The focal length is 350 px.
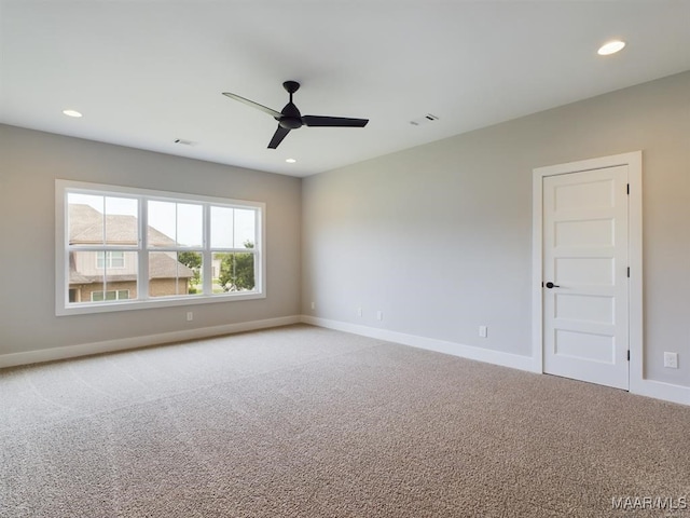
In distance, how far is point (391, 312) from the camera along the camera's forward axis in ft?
16.9

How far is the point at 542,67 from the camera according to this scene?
2812 millimetres

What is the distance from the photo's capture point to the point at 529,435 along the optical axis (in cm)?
238

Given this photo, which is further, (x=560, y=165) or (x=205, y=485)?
(x=560, y=165)

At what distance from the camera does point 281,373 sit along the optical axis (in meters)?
3.69

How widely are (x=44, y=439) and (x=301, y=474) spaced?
1.81m

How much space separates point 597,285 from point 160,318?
5379 mm

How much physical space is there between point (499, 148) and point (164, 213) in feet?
15.2

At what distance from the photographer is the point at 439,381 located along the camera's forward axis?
3.45 metres

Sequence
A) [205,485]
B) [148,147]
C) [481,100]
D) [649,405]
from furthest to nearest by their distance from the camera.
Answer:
1. [148,147]
2. [481,100]
3. [649,405]
4. [205,485]

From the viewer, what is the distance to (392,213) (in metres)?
5.13

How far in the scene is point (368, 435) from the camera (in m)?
2.39

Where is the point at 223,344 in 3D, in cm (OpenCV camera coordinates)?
(-170, 120, 491)

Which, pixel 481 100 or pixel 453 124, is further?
pixel 453 124

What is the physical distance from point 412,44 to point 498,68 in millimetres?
815

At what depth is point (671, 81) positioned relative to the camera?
2.93m

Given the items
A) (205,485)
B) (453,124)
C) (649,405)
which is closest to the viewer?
(205,485)

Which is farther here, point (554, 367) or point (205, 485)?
point (554, 367)

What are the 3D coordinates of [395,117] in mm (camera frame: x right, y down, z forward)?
(544, -1540, 3807)

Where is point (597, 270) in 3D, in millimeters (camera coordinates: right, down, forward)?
(2406, 108, 3336)

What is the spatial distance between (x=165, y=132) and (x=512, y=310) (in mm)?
4543

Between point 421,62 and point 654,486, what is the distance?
3.05 m

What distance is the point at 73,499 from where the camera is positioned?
1.77 meters
